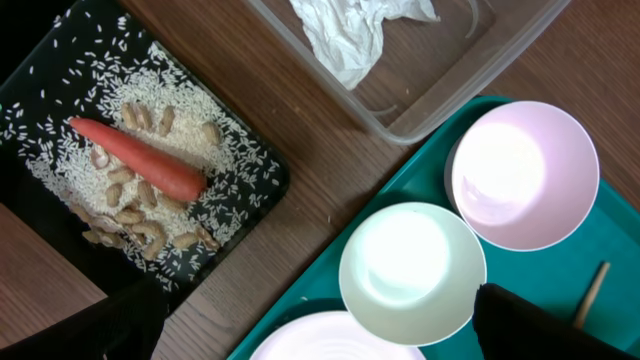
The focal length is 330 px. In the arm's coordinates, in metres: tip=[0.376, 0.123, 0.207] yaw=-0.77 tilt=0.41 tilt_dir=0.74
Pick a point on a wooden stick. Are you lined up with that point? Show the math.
Wooden stick: pixel (581, 316)
Spot straight below the gripper: (313, 206)
Offset right in the picture ≈ 0.259 m
Offset up in the picture ≈ -0.104 m
Picture right, in the arm's axes = (cos(yaw), sin(yaw)) = (cos(-0.77), sin(-0.77)) = (0.718, -0.696)
Picture up, in the arm's axes = (-sin(yaw), cos(yaw)) = (0.696, 0.718)
Move = offset right × picture right + offset up × picture up = 0.259 × (0.718, -0.696) + (-0.104) × (0.696, 0.718) = (0.114, -0.255) m
Goal = tip + move = (0.376, 0.123) + (0.114, -0.255) = (0.490, -0.132) m
Distance to move = √(0.114² + (-0.255)²) = 0.279 m
Lined up (within 0.02 m)? 0.279 ≥ 0.02, so no
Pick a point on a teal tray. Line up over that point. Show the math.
Teal tray: pixel (547, 275)
Spot straight below the gripper: (313, 206)
Offset right in the picture ≈ 0.224 m
Offset up in the picture ≈ -0.064 m
Picture right, in the arm's axes = (cos(yaw), sin(yaw)) = (cos(-0.77), sin(-0.77)) = (0.718, -0.696)
Picture up, in the arm's axes = (-sin(yaw), cos(yaw)) = (0.696, 0.718)
Move = offset right × picture right + offset up × picture up = 0.224 × (0.718, -0.696) + (-0.064) × (0.696, 0.718) = (0.116, -0.202) m
Goal = tip + move = (0.376, 0.123) + (0.116, -0.202) = (0.492, -0.079) m
Distance to move = √(0.116² + (-0.202)²) = 0.233 m
Already lined up (within 0.02 m)? 0.233 ≥ 0.02, so no
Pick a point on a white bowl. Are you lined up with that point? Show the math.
White bowl: pixel (412, 261)
Spot straight below the gripper: (313, 206)
Offset right in the picture ≈ 0.090 m
Offset up in the picture ≈ -0.048 m
Picture right, in the arm's axes = (cos(yaw), sin(yaw)) = (cos(-0.77), sin(-0.77)) = (0.718, -0.696)
Picture up, in the arm's axes = (-sin(yaw), cos(yaw)) = (0.696, 0.718)
Move = offset right × picture right + offset up × picture up = 0.090 × (0.718, -0.696) + (-0.048) × (0.696, 0.718) = (0.031, -0.097) m
Goal = tip + move = (0.376, 0.123) + (0.031, -0.097) = (0.407, 0.026) m
Distance to move = √(0.031² + (-0.097)²) = 0.102 m
Lined up (within 0.02 m)? 0.102 ≥ 0.02, so no
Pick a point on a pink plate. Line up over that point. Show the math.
Pink plate: pixel (323, 336)
Spot straight below the gripper: (313, 206)
Offset right in the picture ≈ 0.010 m
Offset up in the picture ≈ -0.123 m
Picture right, in the arm's axes = (cos(yaw), sin(yaw)) = (cos(-0.77), sin(-0.77)) = (0.718, -0.696)
Picture up, in the arm's axes = (-sin(yaw), cos(yaw)) = (0.696, 0.718)
Move = offset right × picture right + offset up × picture up = 0.010 × (0.718, -0.696) + (-0.123) × (0.696, 0.718) = (-0.078, -0.095) m
Goal = tip + move = (0.376, 0.123) + (-0.078, -0.095) = (0.298, 0.028) m
Distance to move = √((-0.078)² + (-0.095)²) = 0.123 m
Already lined up (within 0.02 m)? 0.123 ≥ 0.02, so no
